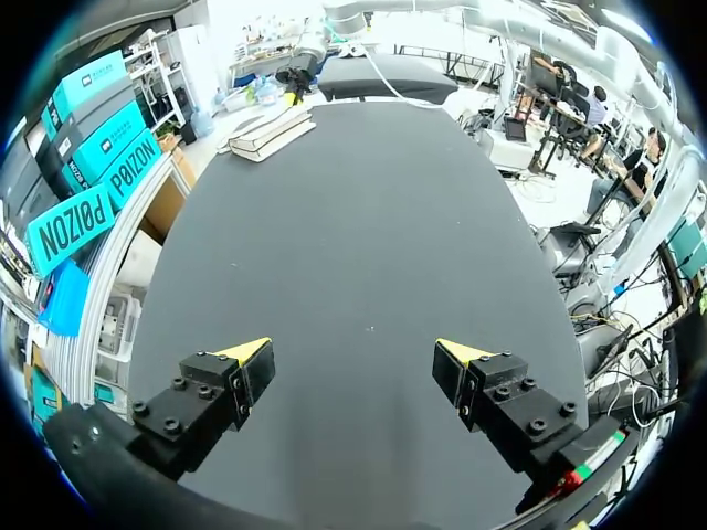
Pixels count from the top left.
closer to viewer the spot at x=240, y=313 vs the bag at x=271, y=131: The spot at x=240, y=313
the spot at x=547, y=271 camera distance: 280 millimetres
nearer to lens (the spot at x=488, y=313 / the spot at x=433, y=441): The spot at x=433, y=441
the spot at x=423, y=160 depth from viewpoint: 432 millimetres
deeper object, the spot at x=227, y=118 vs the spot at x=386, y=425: The spot at x=227, y=118
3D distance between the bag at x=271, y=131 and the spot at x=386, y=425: 589 millimetres
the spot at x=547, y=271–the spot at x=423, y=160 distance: 317 millimetres
